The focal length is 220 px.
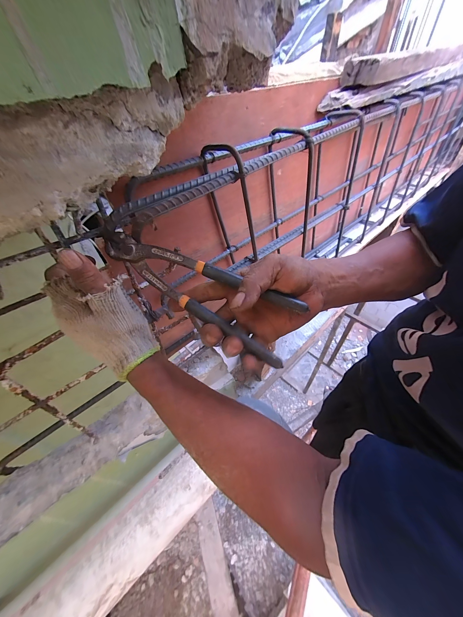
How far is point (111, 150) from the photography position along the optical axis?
171mm

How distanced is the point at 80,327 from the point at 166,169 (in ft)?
0.744

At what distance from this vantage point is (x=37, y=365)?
125.5 cm

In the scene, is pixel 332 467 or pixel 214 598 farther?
pixel 214 598

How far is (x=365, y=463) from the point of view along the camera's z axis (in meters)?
0.169

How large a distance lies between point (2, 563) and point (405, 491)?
0.522 m

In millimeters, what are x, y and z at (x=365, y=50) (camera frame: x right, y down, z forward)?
(972, -1880, 1565)

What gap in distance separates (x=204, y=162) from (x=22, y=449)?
1.749 feet

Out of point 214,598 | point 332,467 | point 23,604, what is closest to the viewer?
point 332,467

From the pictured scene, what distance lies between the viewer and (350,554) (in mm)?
143

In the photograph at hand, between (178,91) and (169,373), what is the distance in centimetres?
25.7

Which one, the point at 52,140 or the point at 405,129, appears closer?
the point at 52,140

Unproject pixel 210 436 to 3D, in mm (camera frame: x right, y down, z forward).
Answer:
(-20, 119, 199)

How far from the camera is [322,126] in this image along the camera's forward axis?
438 mm

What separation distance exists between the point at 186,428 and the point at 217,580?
1.359 meters

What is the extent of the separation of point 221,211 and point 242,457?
0.380 meters

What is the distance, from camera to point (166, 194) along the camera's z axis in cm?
25.2

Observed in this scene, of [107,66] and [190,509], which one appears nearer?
[107,66]

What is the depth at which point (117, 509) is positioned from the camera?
15.00 inches

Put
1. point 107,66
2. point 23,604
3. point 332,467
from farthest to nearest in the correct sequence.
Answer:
1. point 23,604
2. point 332,467
3. point 107,66

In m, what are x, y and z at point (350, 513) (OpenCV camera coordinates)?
(0.083, 0.143, 0.151)

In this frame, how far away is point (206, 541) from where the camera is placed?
1098mm

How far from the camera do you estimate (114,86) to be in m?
0.137
